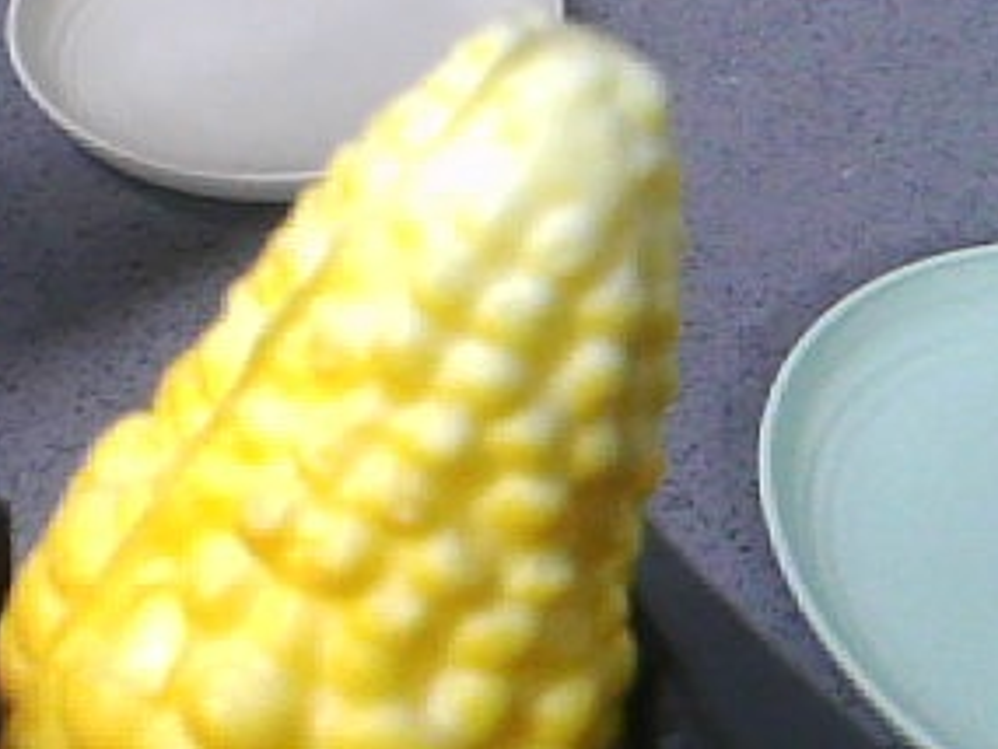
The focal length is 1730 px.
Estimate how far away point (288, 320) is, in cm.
8.9
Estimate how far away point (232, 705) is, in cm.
8.2
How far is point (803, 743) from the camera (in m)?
0.087
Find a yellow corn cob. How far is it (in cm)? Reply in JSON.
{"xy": [313, 652], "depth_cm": 8.3}
